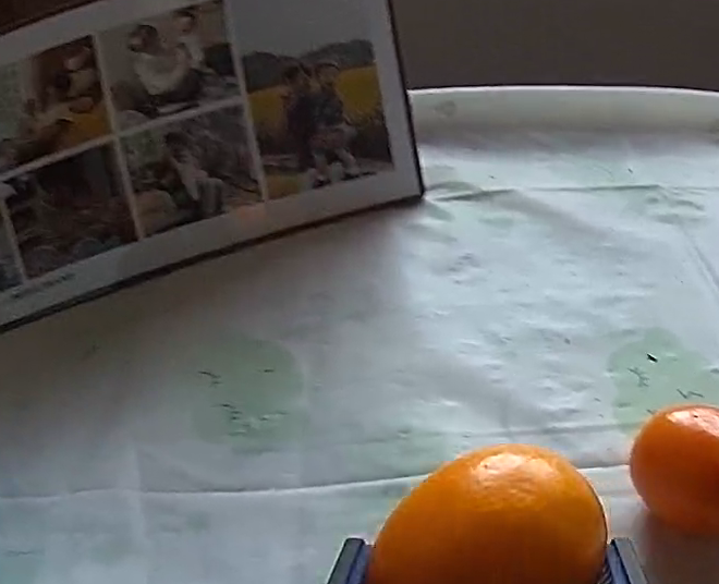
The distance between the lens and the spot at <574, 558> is 10 centimetres.
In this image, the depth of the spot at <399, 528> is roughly 10 centimetres.
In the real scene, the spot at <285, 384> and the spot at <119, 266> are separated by 13 centimetres, point to point.
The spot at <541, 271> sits 28 centimetres from the camera.
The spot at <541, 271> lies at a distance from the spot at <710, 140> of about 20 centimetres.
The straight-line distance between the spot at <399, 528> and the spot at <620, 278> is 21 centimetres.
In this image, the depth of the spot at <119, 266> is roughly 32 centimetres.
